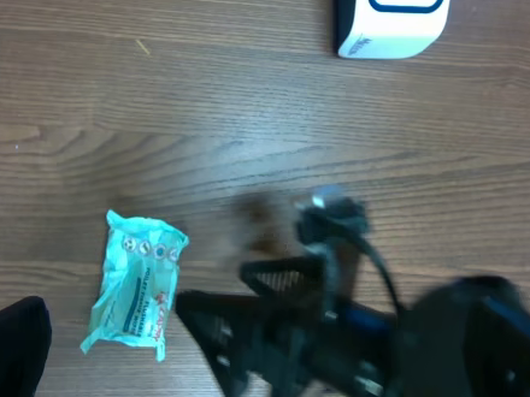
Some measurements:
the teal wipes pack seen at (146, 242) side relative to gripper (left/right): left
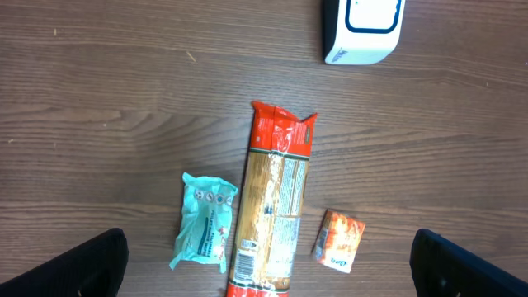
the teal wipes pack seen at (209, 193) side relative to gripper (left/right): left
